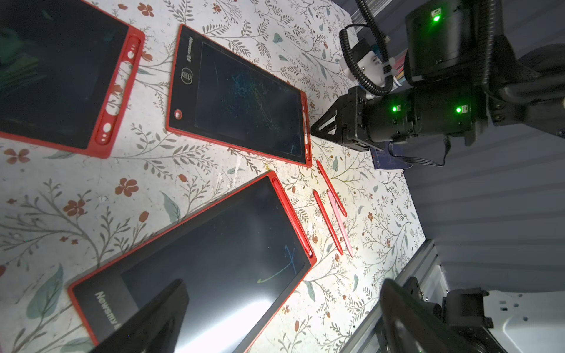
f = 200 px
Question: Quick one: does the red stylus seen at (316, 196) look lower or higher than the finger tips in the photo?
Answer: Higher

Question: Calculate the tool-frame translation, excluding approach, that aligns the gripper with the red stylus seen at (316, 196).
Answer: Right: 5.7 cm, then down: 9.0 cm

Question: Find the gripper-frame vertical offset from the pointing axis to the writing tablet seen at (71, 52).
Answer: Up: 10.1 cm

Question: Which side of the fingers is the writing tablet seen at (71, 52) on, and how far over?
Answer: Left: 18.8 cm

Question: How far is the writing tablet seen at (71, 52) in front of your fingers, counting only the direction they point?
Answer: About 14.2 cm

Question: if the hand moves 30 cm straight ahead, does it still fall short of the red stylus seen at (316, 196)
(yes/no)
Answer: No

